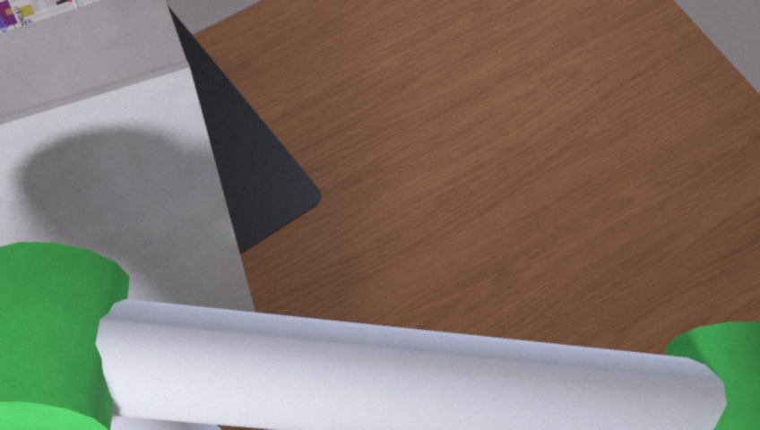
3D distance between the surface at (81, 140) and the surface at (108, 254): 18.1 centimetres
camera depth of the surface at (344, 30): 178.2 centimetres
Euclidean the surface at (344, 30)–the surface at (90, 116): 83.6 centimetres
closest to lens, the surface at (108, 254) or the surface at (47, 87): the surface at (47, 87)
